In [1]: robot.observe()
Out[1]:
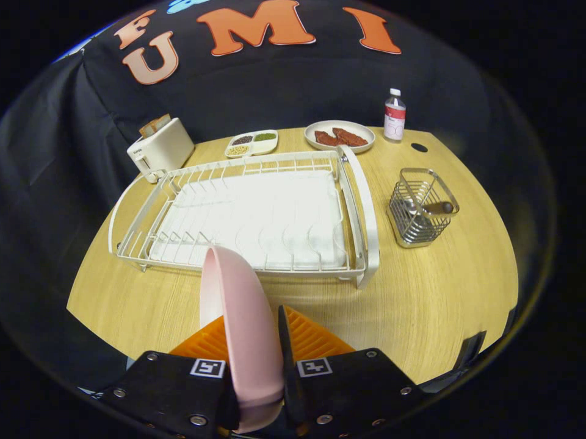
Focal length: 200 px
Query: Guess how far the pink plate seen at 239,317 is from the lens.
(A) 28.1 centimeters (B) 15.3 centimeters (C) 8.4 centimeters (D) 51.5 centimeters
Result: (C) 8.4 centimeters
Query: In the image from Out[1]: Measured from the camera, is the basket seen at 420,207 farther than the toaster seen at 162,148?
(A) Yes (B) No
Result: (B) No
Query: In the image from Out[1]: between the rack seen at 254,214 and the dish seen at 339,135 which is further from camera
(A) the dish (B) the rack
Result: (A) the dish
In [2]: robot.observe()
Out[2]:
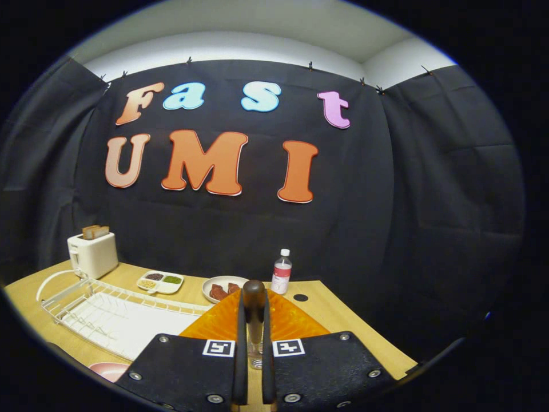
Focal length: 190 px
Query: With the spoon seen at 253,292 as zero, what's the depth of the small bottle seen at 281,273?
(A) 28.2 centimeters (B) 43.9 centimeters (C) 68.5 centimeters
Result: (B) 43.9 centimeters
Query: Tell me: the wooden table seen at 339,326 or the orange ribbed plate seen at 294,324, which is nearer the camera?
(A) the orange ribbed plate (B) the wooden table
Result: (A) the orange ribbed plate
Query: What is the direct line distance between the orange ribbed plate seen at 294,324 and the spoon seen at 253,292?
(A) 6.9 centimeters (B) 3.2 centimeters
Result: (B) 3.2 centimeters
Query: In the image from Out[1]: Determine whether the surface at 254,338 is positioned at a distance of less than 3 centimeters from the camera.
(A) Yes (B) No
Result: (B) No
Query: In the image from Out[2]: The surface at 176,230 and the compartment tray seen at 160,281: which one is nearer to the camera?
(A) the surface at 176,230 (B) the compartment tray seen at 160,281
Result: (B) the compartment tray seen at 160,281
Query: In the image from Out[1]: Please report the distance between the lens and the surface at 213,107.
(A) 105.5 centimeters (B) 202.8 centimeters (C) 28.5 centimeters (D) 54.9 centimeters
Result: (D) 54.9 centimeters
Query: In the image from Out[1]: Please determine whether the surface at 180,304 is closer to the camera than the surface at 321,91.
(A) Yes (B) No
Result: (A) Yes
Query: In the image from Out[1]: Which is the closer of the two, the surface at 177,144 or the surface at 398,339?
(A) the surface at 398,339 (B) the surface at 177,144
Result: (A) the surface at 398,339
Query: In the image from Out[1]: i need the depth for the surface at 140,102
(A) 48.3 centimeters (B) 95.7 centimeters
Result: (A) 48.3 centimeters
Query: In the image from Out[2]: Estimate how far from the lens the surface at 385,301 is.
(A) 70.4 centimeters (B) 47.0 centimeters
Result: (A) 70.4 centimeters
